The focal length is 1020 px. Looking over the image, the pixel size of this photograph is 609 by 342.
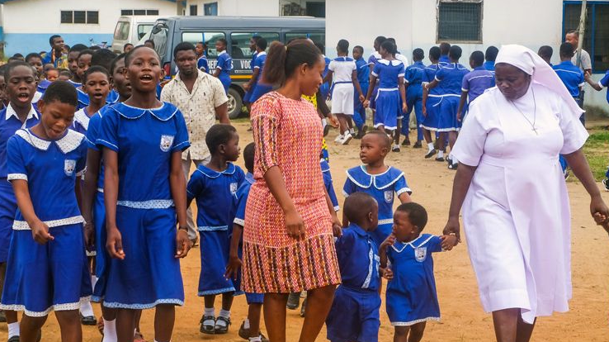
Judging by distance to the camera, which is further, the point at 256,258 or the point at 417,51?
the point at 417,51

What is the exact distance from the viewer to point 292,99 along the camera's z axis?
16.7 ft

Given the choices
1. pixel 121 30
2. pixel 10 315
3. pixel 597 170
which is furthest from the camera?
pixel 121 30

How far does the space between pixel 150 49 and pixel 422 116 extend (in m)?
11.4

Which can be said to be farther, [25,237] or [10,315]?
[10,315]

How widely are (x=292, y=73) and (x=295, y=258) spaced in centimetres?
92

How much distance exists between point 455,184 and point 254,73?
12.1 metres

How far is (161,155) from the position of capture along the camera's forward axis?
16.4 feet

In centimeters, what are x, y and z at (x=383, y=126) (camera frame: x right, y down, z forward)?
(125, -70, 1619)

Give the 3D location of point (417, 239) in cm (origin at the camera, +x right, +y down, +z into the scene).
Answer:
(61, 37, 546)

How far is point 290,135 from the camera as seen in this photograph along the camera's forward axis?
4.98 metres

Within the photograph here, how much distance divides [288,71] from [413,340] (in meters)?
1.65

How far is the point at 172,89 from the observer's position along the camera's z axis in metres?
8.50

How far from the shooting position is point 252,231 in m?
5.05

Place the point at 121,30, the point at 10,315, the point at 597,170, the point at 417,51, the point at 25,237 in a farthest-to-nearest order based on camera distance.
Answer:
the point at 121,30, the point at 417,51, the point at 597,170, the point at 10,315, the point at 25,237

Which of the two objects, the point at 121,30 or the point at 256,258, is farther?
the point at 121,30

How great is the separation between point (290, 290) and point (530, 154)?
1.44 m

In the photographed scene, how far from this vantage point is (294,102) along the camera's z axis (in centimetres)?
507

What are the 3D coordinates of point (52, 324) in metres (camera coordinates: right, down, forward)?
(-1.63, 0.99, 6.71)

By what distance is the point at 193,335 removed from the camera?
6.38 meters

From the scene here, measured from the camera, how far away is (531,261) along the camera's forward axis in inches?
213

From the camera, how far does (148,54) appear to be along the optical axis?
5.08m

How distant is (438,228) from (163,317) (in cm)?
544
